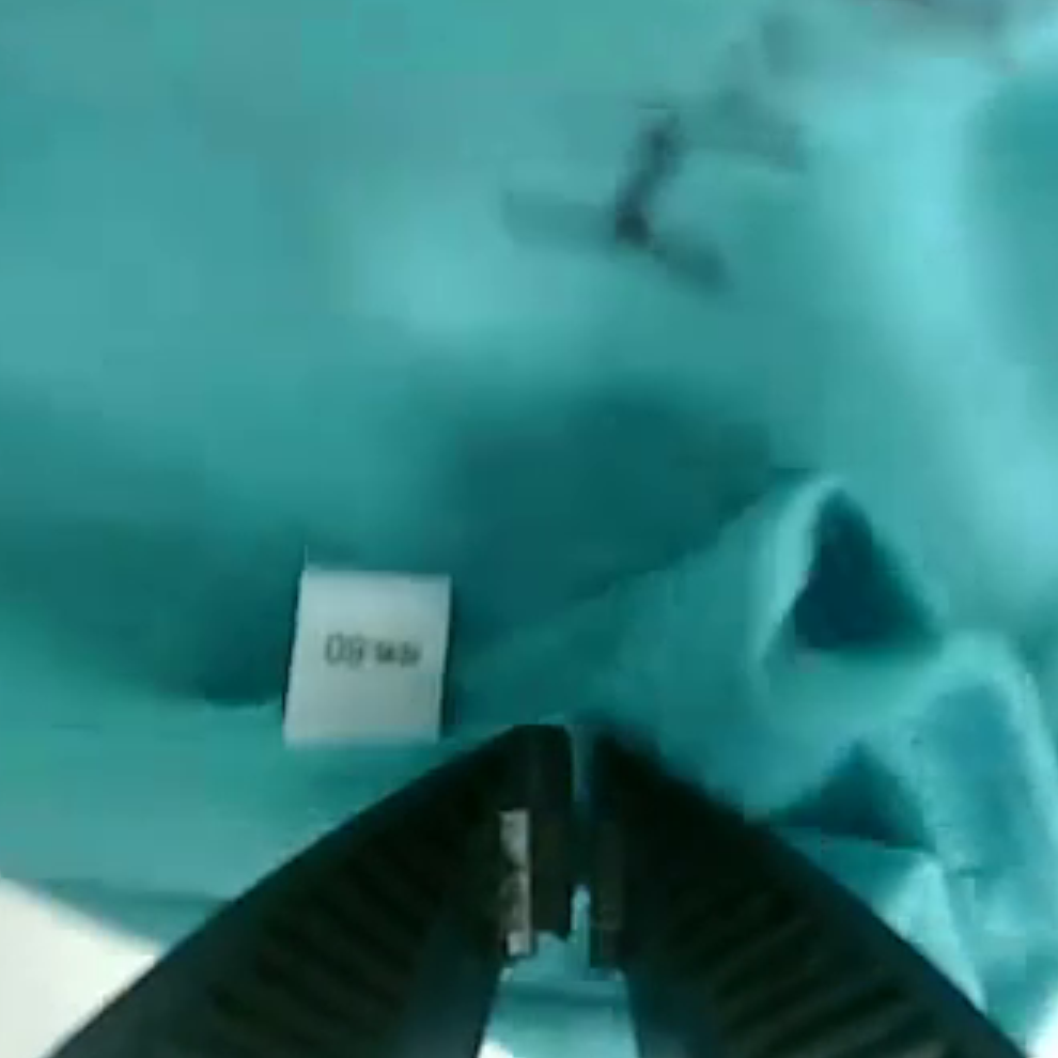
Right or left? Which way must the small white tag be moved for it to appear horizontally centred in the photo? Right.
Identify the direction, left or right, in which the teal shirt at pixel [232, 283] must move to be horizontally centred in the picture. Right.
To get the small white tag to the teal shirt at pixel [232, 283], which way does it have to go in the frame: down or up? Up.
